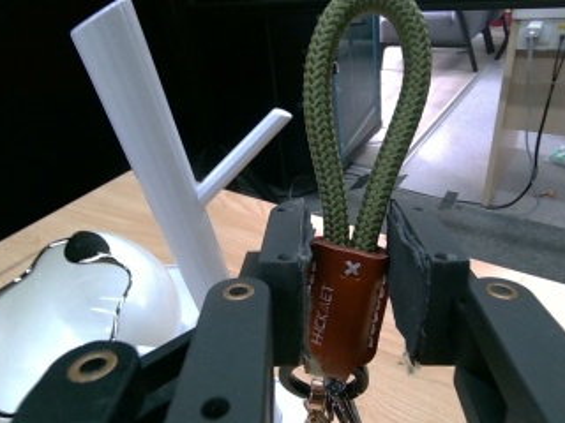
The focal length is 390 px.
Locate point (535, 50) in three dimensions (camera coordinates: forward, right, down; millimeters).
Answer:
(1062, 748, -478)

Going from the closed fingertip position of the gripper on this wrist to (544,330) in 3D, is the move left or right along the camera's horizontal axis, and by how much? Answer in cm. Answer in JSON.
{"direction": "right", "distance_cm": 2.2}

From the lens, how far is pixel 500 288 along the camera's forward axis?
0.221 ft

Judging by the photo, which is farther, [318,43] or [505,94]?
[505,94]

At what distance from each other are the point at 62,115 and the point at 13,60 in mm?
154

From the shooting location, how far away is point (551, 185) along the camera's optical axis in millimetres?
1487

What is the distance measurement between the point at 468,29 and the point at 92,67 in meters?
3.194

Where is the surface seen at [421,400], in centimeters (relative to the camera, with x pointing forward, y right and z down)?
(26.0, 9.7, 13.3)

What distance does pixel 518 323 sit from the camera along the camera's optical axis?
0.191 ft

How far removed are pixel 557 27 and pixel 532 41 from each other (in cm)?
6.7

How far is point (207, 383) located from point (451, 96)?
2.722 meters

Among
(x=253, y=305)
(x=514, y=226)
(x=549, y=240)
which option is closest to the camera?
(x=253, y=305)

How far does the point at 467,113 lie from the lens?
2152 mm

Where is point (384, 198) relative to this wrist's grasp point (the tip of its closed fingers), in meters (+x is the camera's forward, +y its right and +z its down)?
(-0.021, 0.005, -0.010)

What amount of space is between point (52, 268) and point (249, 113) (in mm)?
1177

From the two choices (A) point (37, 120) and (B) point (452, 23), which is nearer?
(A) point (37, 120)

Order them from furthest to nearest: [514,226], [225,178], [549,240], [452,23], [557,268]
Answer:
[452,23], [514,226], [549,240], [557,268], [225,178]

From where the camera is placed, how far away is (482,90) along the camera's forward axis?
240.7 centimetres

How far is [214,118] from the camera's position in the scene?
1475 mm

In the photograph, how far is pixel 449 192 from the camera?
5.151ft

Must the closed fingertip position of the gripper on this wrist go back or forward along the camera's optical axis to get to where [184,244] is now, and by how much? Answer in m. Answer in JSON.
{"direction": "forward", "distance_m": 0.050}

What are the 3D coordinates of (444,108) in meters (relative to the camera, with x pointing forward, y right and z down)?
(2.260, 0.989, -0.632)

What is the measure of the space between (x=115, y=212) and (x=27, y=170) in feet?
1.955

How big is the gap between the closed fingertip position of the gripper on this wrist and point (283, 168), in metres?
1.476

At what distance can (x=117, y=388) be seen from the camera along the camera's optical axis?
56 mm

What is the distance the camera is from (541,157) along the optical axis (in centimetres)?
167.1

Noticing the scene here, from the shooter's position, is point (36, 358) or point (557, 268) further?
point (557, 268)
